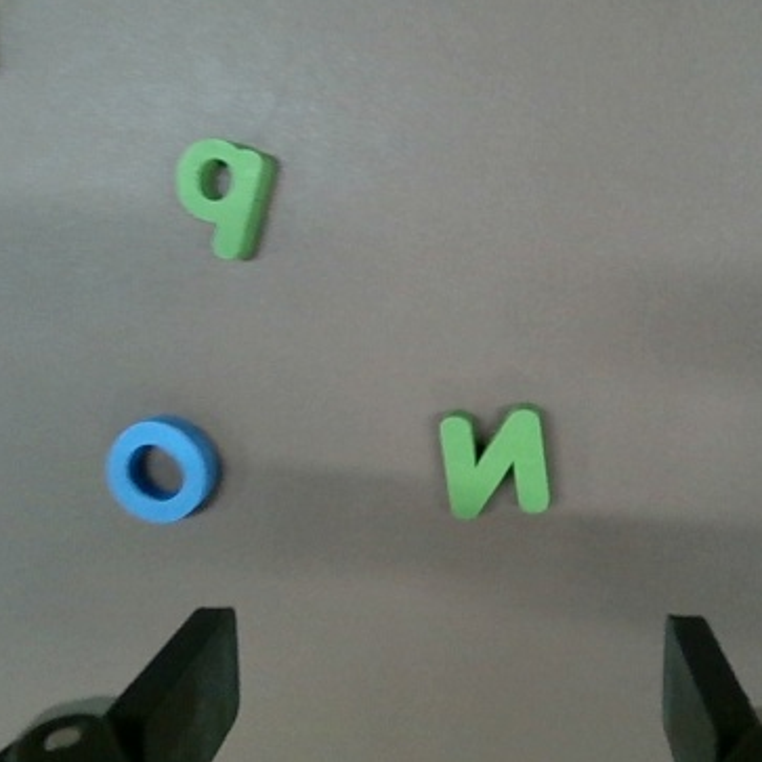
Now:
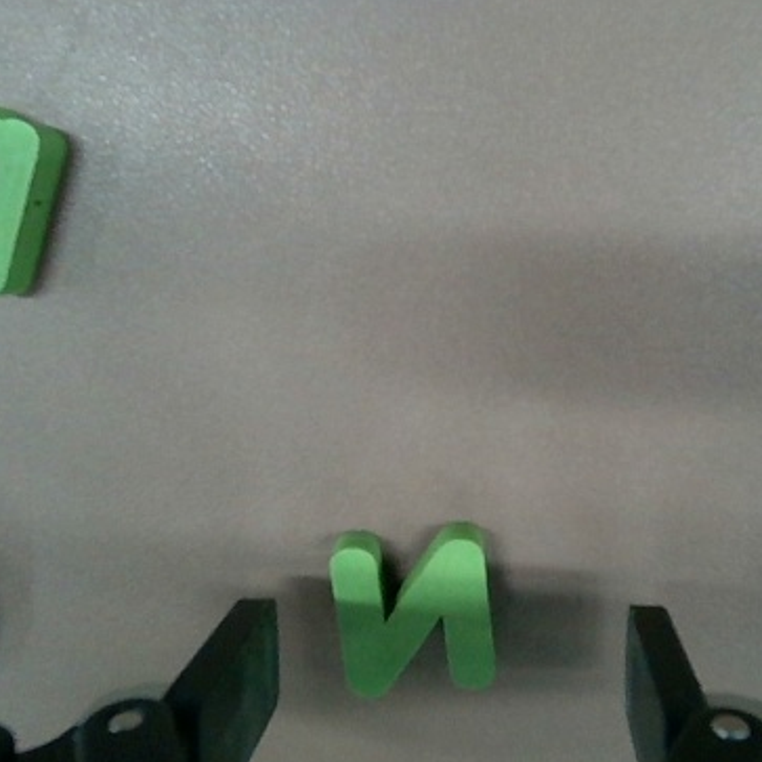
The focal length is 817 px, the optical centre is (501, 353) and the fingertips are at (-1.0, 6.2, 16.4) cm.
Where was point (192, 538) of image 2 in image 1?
[351, 416]
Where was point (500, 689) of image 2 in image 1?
[554, 513]
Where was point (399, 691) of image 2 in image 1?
[485, 513]
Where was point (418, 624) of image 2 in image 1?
[497, 468]
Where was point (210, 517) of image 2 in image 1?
[363, 402]
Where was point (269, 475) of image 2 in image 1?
[400, 375]
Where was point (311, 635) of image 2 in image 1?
[429, 478]
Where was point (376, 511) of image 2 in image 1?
[469, 397]
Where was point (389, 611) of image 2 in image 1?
[478, 461]
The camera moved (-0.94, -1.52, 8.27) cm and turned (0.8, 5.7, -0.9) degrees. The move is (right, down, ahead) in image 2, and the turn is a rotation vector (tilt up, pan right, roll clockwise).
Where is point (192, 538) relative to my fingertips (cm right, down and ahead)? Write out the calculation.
In image 1: (351, 416)
Lens distortion: small
Corrected for the turn = (351, 416) rotated by (-0.8, -5.7, 0.9) degrees = (264, 426)
Disparity in y = 426 - 538 = -112 px
Pixels from centre = 426 - 353 = 73 px
Depth = (focal length · move down - pixels from centre · move ahead) / disparity = (817 · (-1.52) - 73 · 8.27) / (-112) = (-1241.84 - 603.71) / (-112) = -1845.55 / (-112) = 16.5 cm
Right of the camera = (x - centre x) · depth / focal length = (192 - 501) · 16.5 / 817 = -6.2 cm
Down from the camera = (y - centre y) · depth / focal length = (538 - 353) · 16.5 / 817 = 3.7 cm
From the fingertips = (right, down, depth) - fingertips = (-6.2, 3.7, 16.5) - (-1.0, 6.2, 16.4) = (-5.2, -2.5, 0.1) cm
Between the fingers? no
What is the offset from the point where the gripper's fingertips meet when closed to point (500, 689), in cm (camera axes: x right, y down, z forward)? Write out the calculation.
In image 1: (554, 513)
Lens distortion: small
Corrected for the turn = (554, 513) rotated by (-0.8, -5.7, 0.9) degrees = (470, 525)
Disparity in y = 525 - 689 = -164 px
Pixels from centre = 525 - 353 = 172 px
Depth = (focal length · move down - pixels from centre · move ahead) / disparity = (817 · (-1.52) - 172 · 8.27) / (-164) = (-1241.84 - 1422.44) / (-164) = -2664.28 / (-164) = 16.2 cm
Right of the camera = (x - centre x) · depth / focal length = (500 - 501) · 16.2 / 817 = 0.0 cm
Down from the camera = (y - centre y) · depth / focal length = (689 - 353) · 16.2 / 817 = 6.7 cm
From the fingertips = (right, down, depth) - fingertips = (0.0, 6.7, 16.2) - (-1.0, 6.2, 16.4) = (1.0, 0.5, -0.2) cm
Between the fingers? yes
